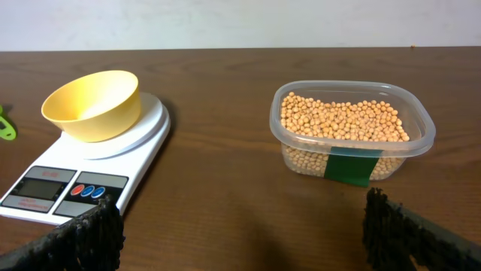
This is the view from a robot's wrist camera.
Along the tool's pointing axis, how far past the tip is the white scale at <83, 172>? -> 0.18 m
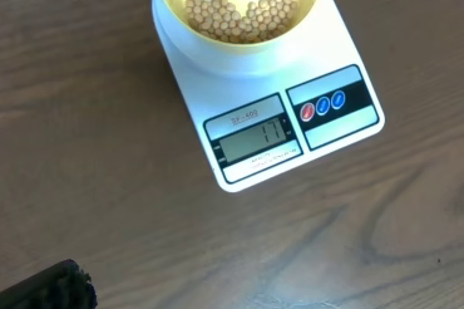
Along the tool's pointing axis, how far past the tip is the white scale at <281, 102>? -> 0.25 m
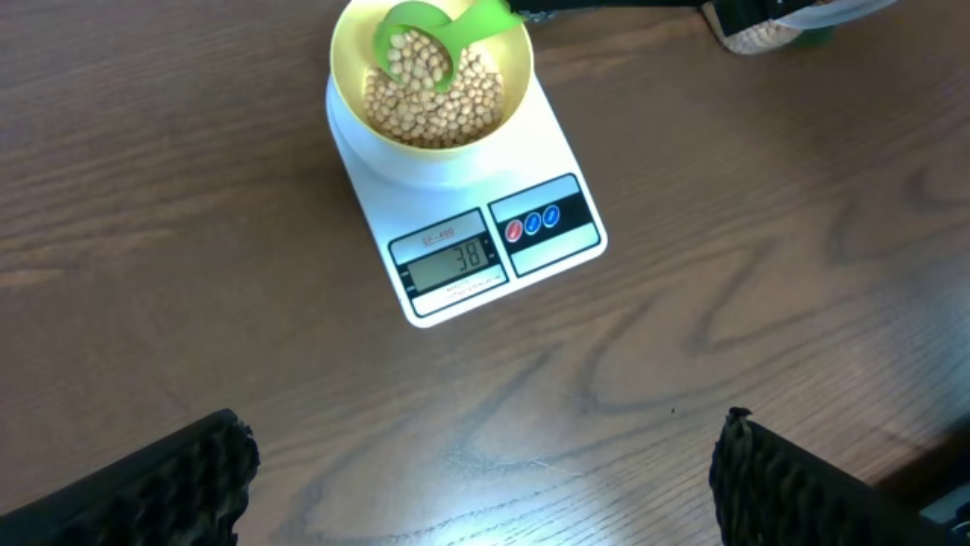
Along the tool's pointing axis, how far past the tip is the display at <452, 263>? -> 0.23 m
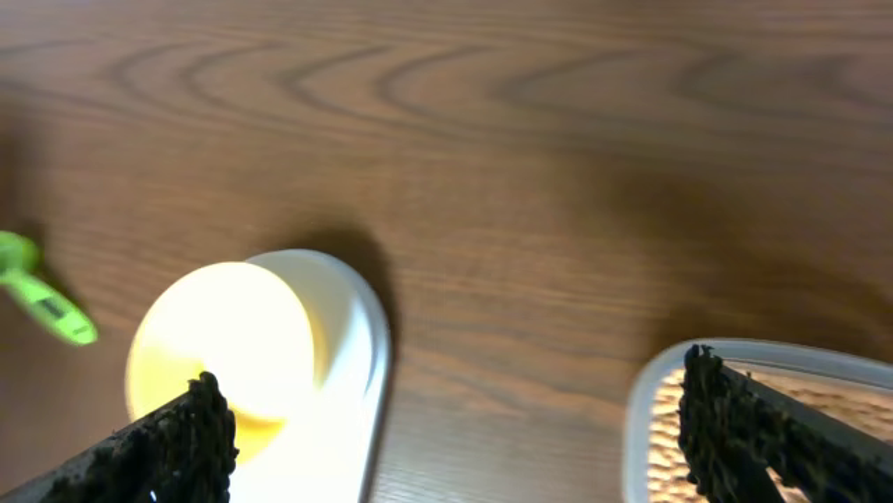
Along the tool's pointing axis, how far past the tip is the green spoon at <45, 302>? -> 0.25 m
